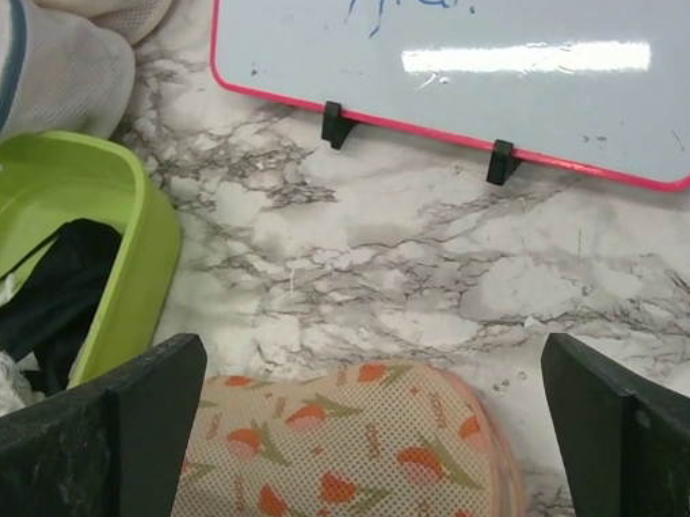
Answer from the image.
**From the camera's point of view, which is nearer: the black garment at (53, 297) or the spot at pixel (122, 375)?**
Pretty sure it's the spot at pixel (122, 375).

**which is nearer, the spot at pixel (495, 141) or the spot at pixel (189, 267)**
The spot at pixel (495, 141) is the nearer one.

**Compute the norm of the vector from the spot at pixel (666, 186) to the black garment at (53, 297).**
Roughly 48.5 cm.

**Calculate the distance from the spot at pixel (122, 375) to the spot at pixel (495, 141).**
Looks like 33.6 cm.

